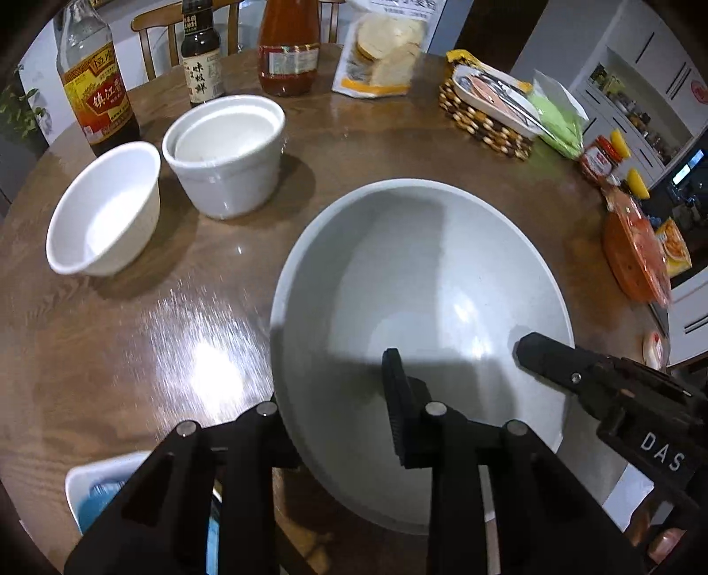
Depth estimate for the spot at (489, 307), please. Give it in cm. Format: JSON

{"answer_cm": 13.9}

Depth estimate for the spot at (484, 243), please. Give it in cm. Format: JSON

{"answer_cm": 12.8}

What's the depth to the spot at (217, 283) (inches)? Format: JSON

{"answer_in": 6.3}

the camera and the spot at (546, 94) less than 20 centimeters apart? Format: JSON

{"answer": false}

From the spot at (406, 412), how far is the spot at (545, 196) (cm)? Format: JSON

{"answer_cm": 33.4}

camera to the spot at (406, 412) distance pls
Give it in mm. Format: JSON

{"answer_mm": 79}

